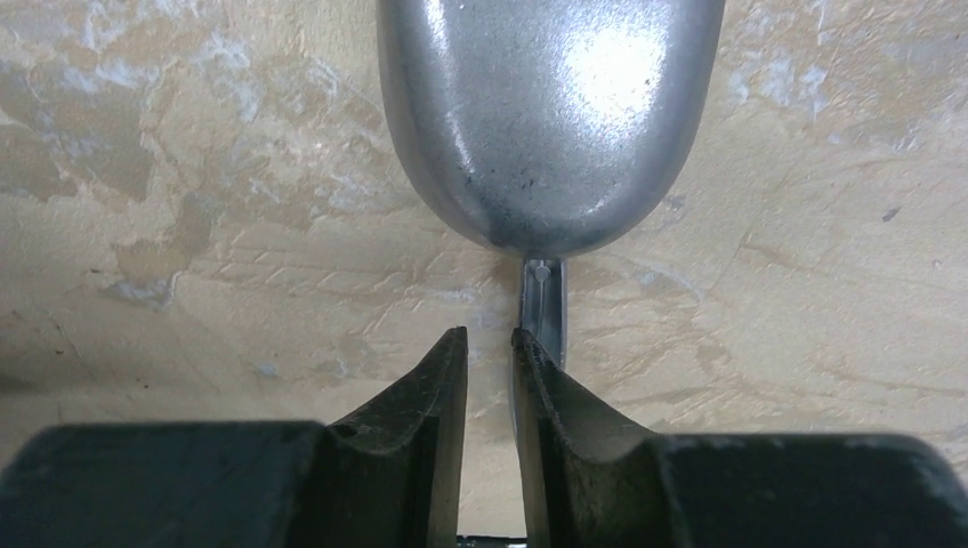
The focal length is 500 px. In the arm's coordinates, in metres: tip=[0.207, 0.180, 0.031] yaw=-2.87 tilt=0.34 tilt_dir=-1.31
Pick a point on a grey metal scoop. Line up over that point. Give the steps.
Grey metal scoop: at (546, 91)
Going straight down, the gripper lands at: (487, 319)
Error right in the image ≈ 0.013 m
Error up in the image ≈ 0.079 m
Image right, in the arm's axes = (cos(yaw), sin(yaw)) = (cos(-2.87), sin(-2.87)) = (-0.963, -0.268)
Image up, in the arm's axes = (-sin(yaw), cos(yaw)) = (0.268, -0.963)
Move = error right * image right + error up * image up = 0.013 * (-0.963, -0.268) + 0.079 * (0.268, -0.963) = (0.009, -0.080) m
New position = tip + move = (0.207, 0.180) + (0.009, -0.080) = (0.216, 0.100) m
Distance to move = sqrt(0.009^2 + (-0.080)^2) = 0.081 m
Lined up to begin with (within 0.02 m)? 0.081 >= 0.02, so no
